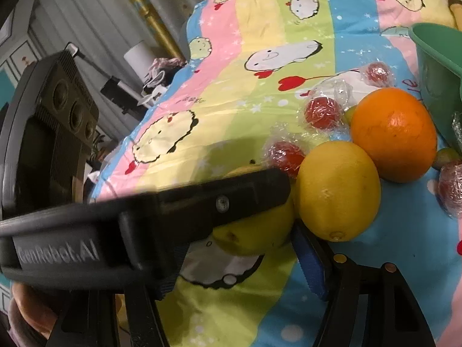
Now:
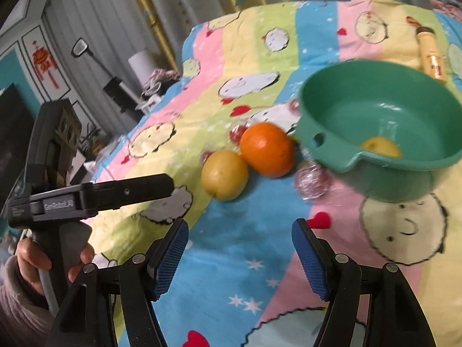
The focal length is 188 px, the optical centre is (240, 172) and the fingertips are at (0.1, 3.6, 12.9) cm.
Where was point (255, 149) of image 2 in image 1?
[388, 129]
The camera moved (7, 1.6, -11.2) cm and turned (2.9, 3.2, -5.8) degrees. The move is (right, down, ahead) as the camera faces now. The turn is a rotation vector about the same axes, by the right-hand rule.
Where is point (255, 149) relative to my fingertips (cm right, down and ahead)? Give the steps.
Same point in image 1: (388, 129)
Lens distortion: too large to triangulate
Depth ≈ 18.8 cm
Right of the camera = (x − centre x) × depth / focal length = (255 − 240) × 18.8 / 188 = 1.5 cm
Down from the camera = (y − centre y) × depth / focal length = (149 − 172) × 18.8 / 188 = -2.3 cm
From the fingertips = (right, down, depth) − fingertips = (1.5, -2.3, 18.8) − (0.1, 3.6, 12.9) = (1.4, -5.9, 5.9) cm
Between the fingers? no
